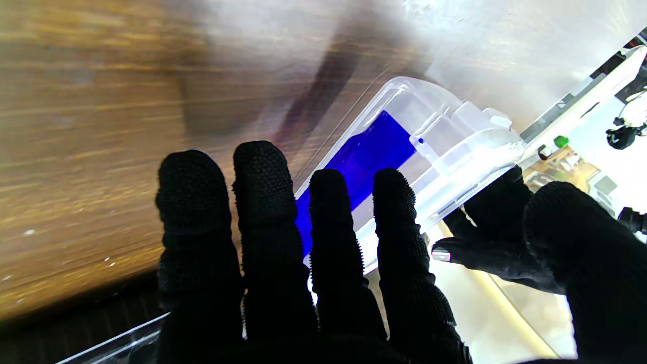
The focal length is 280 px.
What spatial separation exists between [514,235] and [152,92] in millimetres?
281

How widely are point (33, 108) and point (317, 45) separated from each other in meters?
0.09

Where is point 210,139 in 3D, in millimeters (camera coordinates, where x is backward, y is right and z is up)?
(-128, -50, 19)

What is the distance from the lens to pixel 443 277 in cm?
81.4

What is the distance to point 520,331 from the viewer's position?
2.652ft

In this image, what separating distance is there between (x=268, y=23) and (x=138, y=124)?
5.8cm

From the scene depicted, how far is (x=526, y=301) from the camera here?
855mm

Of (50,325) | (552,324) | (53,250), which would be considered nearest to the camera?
(53,250)

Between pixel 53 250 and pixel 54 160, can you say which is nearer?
pixel 54 160

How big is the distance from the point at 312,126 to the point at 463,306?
828 mm

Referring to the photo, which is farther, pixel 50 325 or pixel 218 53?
pixel 50 325

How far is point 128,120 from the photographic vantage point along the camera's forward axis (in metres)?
0.10

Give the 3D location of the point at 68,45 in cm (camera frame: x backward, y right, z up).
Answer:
(-7.3, -6.5, 3.5)

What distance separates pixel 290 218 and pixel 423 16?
126 millimetres

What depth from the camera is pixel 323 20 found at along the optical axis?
109 millimetres

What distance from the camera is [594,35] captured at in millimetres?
354

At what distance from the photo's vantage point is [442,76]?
0.20 meters

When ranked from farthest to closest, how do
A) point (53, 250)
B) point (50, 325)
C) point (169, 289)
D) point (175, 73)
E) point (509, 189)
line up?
point (509, 189) > point (50, 325) > point (53, 250) > point (175, 73) > point (169, 289)

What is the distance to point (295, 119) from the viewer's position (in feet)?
0.49

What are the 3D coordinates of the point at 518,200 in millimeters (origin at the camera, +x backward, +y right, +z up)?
(-262, 185, -17)

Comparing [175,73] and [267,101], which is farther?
[267,101]

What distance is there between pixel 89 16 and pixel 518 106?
0.53 metres

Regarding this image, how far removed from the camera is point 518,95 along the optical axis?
0.38 m
